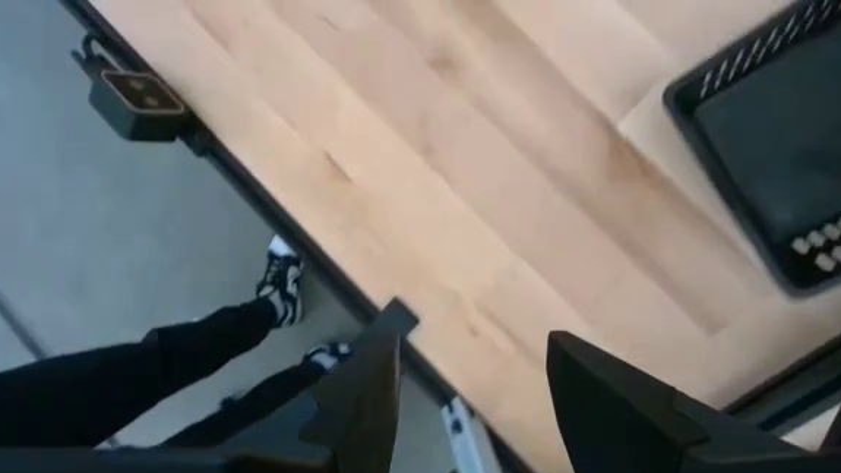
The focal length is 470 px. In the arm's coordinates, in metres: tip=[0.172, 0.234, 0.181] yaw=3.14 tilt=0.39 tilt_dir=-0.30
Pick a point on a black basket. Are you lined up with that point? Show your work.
Black basket: pixel (827, 240)
Spot straight below the gripper: (573, 223)
Error right in the picture ≈ 0.122 m
Error up in the picture ≈ 0.002 m
Picture right, in the arm's axes = (cos(yaw), sin(yaw)) = (cos(3.14), sin(3.14)) = (-1.000, 0.002)
Picture up, in the arm's axes = (-sin(yaw), cos(yaw)) = (-0.002, -1.000)
Move = error right × picture right + error up × picture up = 0.122 × (-1.000, 0.002) + 0.002 × (-0.002, -1.000) = (-0.122, -0.002) m
Target = tip + move = (0.172, 0.234) + (-0.122, -0.002) = (0.050, 0.232) m
Distance to move = √((-0.122)² + (-0.002)²) = 0.122 m
Lined up (within 0.02 m)? 0.122 ≥ 0.02, so no
